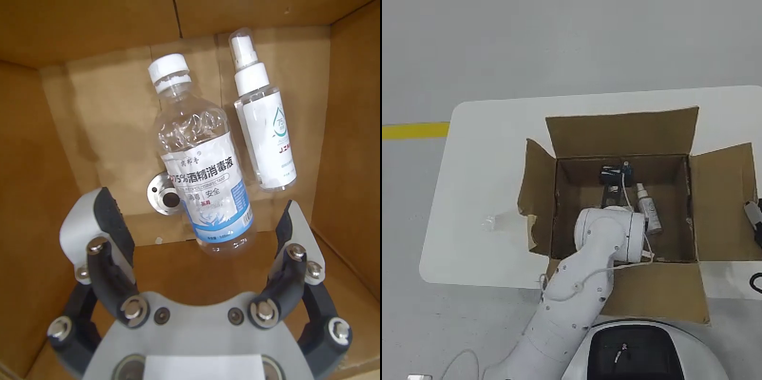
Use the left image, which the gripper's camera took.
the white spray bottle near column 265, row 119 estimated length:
150 millimetres
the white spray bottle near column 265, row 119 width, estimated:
39 millimetres
